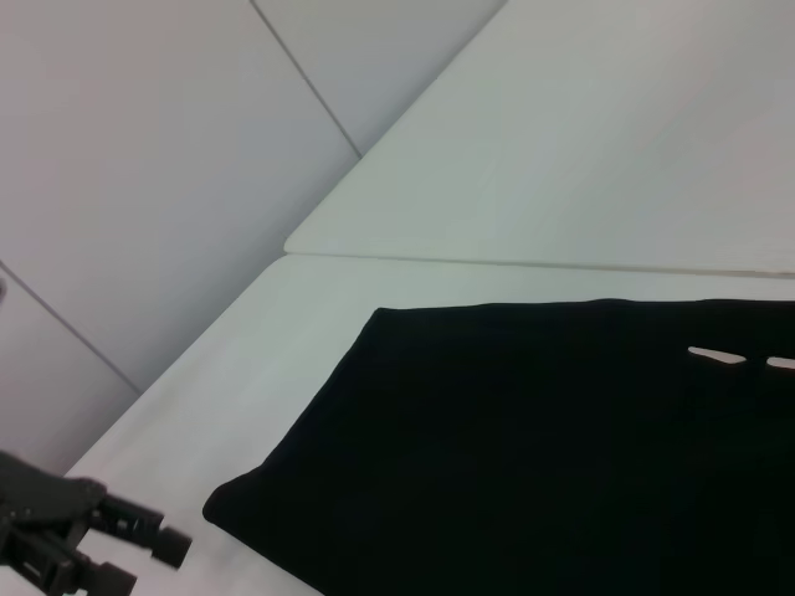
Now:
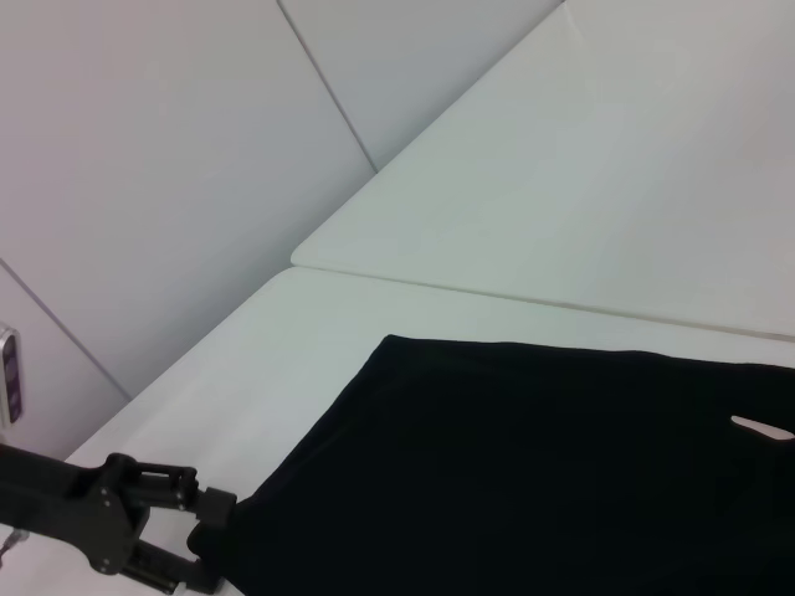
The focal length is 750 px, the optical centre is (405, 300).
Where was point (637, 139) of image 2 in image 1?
[603, 104]
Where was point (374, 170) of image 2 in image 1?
[358, 156]
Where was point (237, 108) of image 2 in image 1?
[221, 106]
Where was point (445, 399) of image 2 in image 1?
[432, 360]
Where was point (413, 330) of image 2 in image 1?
[399, 302]
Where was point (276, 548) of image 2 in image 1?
[284, 508]
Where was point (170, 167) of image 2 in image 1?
[161, 167]
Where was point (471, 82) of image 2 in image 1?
[447, 64]
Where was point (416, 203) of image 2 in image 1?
[399, 183]
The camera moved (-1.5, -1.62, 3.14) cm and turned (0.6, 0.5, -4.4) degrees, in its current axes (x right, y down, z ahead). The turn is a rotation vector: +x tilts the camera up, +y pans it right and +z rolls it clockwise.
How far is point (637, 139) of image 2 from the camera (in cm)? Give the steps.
In image 1: (603, 104)
Lens distortion: small
With the camera's turn undone = (603, 104) rotated by (-0.6, -0.5, 4.4) degrees = (610, 128)
Shift in x = 610 - 637 = -27 px
Pixels from centre = 610 - 405 = 205 px
Depth = (focal length * move right - pixels from centre * move ahead) / shift = (750 * (-1.5) - 205 * 3.14) / (-27) = (-1125 - 643.7) / (-27) = -1768.7 / (-27) = 65.5 cm
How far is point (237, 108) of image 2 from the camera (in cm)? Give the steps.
In image 1: (221, 106)
Lens distortion: small
With the camera's turn undone = (221, 106) rotated by (-0.6, -0.5, 4.4) degrees = (230, 100)
Shift in y = 100 - 108 = -8 px, too small to triangulate
Estimated depth ≈ 83.3 cm
